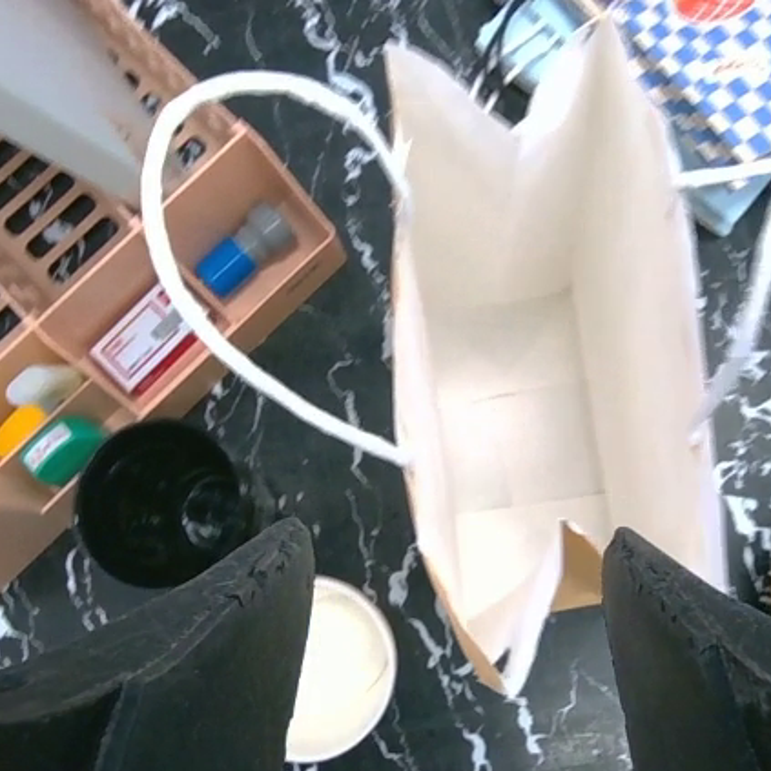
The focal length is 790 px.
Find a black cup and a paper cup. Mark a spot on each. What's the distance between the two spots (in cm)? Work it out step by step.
Black cup: pixel (166, 502), depth: about 46.8 cm
Paper cup: pixel (349, 647), depth: about 39.6 cm
Difference in the image plane: about 13.7 cm
Depth difference = 46.8 - 39.6 = 7.2 cm
Straight-line distance = sqrt(difference in the image plane^2 + depth difference^2) = sqrt(13.7^2 + 7.2^2) = 15.5 cm
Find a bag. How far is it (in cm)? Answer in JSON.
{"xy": [547, 454], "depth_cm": 49.8}
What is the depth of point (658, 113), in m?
0.250
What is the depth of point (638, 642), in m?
0.118
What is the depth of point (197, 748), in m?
0.087
